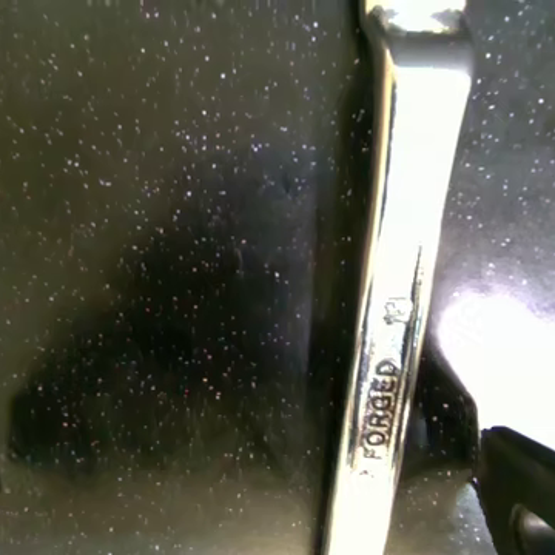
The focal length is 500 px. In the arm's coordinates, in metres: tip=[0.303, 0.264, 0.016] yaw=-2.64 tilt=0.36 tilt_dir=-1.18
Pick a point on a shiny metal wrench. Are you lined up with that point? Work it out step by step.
Shiny metal wrench: at (413, 28)
Going straight down, the gripper lands at: (225, 448)
Offset right in the picture ≈ 0.032 m
Offset up in the picture ≈ 0.079 m
Picture right, in the arm's axes = (cos(yaw), sin(yaw)) = (cos(-2.64), sin(-2.64)) = (-0.877, -0.481)
Picture up, in the arm's axes = (-sin(yaw), cos(yaw)) = (0.481, -0.877)
Move = offset right * picture right + offset up * picture up = 0.032 * (-0.877, -0.481) + 0.079 * (0.481, -0.877) = (0.010, -0.085) m
New position = tip + move = (0.303, 0.264) + (0.010, -0.085) = (0.313, 0.179) m
Distance to move = sqrt(0.010^2 + (-0.085)^2) = 0.086 m
Lined up (within 0.02 m)? 0.086 >= 0.02, so no
